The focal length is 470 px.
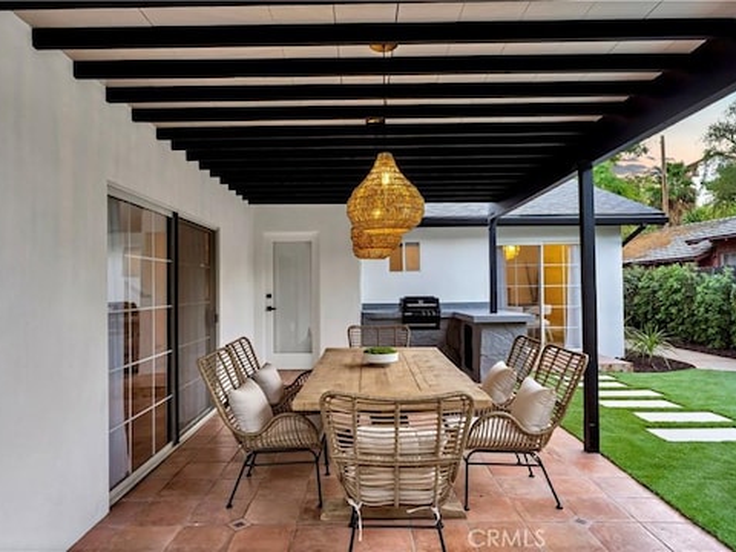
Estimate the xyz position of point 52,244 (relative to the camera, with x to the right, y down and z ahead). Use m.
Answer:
(-1.54, -0.15, 2.28)

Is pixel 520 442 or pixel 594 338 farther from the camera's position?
pixel 594 338

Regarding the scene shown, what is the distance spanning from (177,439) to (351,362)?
5.52ft

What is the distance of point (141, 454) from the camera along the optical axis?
344 cm

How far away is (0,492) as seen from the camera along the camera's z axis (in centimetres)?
190

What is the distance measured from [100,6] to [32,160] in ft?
2.65

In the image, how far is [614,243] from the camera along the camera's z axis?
27.3ft

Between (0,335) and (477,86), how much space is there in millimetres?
2727

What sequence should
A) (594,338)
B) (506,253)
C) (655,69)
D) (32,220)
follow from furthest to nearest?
1. (506,253)
2. (594,338)
3. (655,69)
4. (32,220)

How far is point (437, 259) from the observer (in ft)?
29.1

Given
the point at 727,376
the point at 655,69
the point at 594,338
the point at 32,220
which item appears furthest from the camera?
the point at 727,376

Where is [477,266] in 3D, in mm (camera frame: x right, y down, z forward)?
(2052, -188, 8917)

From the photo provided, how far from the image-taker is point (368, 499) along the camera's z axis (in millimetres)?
2245

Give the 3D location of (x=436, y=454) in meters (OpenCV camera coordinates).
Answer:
(0.31, 0.83, 2.20)

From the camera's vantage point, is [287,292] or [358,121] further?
[287,292]

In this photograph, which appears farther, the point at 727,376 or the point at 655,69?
the point at 727,376

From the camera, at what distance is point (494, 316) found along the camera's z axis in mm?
6424

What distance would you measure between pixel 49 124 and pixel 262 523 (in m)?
2.40

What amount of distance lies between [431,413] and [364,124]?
2.25 metres

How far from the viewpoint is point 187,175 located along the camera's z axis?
426cm

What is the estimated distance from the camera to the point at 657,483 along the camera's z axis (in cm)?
322

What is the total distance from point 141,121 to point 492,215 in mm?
5182

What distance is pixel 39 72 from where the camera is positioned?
2.19 meters
